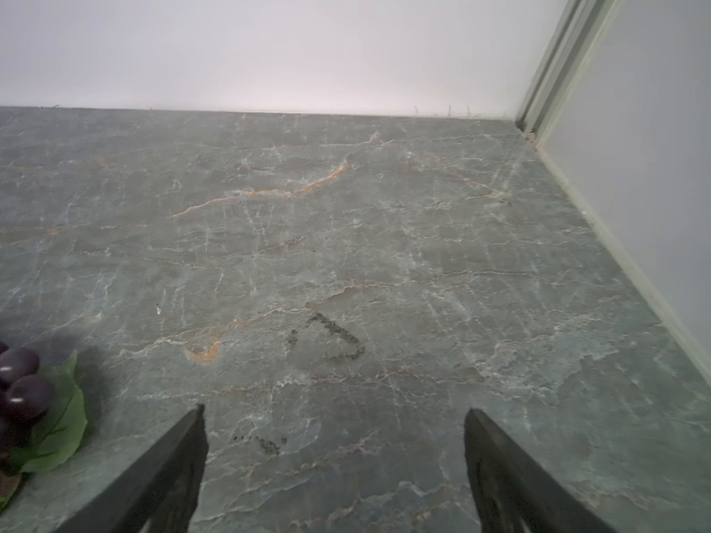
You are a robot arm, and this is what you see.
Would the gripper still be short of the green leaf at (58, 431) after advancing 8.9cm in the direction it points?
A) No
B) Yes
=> A
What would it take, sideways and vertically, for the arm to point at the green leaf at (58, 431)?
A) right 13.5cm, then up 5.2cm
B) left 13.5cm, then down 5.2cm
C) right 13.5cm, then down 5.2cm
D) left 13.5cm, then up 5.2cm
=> B
